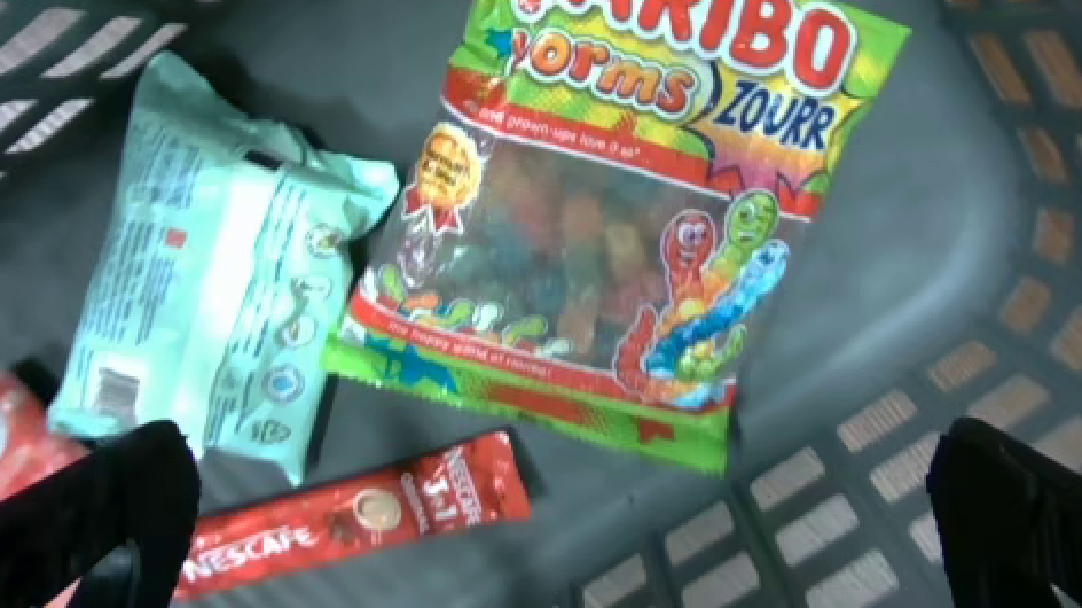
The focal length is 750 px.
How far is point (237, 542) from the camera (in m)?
0.266
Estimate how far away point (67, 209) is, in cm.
24.1
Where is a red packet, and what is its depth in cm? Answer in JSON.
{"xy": [445, 492], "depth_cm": 26.6}
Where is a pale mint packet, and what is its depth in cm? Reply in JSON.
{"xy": [241, 207], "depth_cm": 21.3}
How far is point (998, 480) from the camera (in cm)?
8.1
